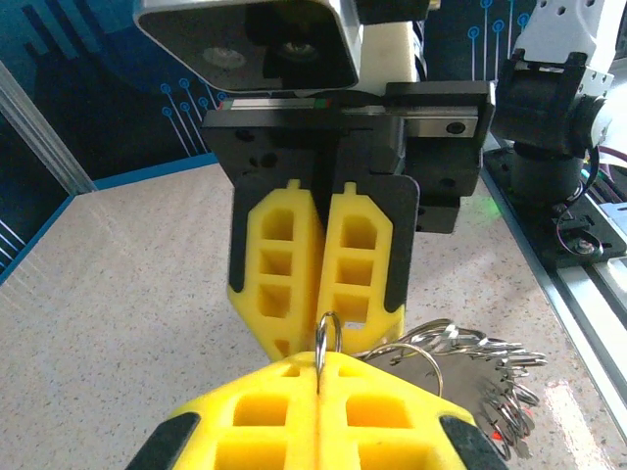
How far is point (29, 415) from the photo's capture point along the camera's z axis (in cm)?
37.5

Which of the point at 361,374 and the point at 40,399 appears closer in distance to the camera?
the point at 361,374

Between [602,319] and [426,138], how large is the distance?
26.6cm

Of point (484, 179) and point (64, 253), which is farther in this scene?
point (64, 253)

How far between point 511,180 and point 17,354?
23.60 inches

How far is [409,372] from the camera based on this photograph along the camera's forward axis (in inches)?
4.32

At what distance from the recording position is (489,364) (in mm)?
118

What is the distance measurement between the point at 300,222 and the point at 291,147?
2.8 centimetres

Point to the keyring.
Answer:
[322,338]

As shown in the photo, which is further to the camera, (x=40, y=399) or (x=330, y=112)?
(x=40, y=399)

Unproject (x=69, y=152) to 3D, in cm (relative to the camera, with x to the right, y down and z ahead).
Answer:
(-48.2, -16.2, 74.5)

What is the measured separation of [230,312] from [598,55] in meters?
0.395

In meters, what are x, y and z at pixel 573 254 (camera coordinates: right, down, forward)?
(0.231, 0.017, 0.335)

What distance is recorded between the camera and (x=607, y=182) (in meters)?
0.403

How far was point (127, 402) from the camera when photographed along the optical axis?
0.356 meters

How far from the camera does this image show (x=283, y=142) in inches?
5.04

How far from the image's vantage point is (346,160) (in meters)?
0.116

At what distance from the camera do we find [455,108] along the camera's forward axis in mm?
123
